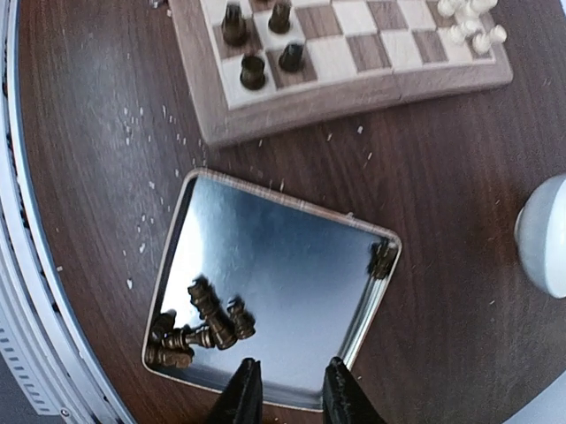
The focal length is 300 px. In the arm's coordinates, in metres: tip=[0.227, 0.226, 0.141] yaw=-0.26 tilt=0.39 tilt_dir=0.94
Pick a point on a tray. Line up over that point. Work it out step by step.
Tray: at (283, 266)
Spot straight below the gripper: (265, 274)
Error right in the picture ≈ 0.013 m
Error up in the picture ≈ 0.006 m
Picture right, in the arm's axes = (cos(yaw), sin(yaw)) = (cos(-0.26), sin(-0.26)) = (0.966, -0.257)
Picture up, in the arm's axes = (-sin(yaw), cos(yaw)) = (0.257, 0.966)
Move = error right * picture right + error up * picture up = 0.013 * (0.966, -0.257) + 0.006 * (0.257, 0.966) = (0.014, 0.002) m
Goal = tip + move = (0.227, 0.226) + (0.014, 0.002) = (0.241, 0.228) m
Distance to move = sqrt(0.014^2 + 0.002^2) = 0.014 m
Lined up to begin with (within 0.02 m)? 0.014 < 0.02, so yes
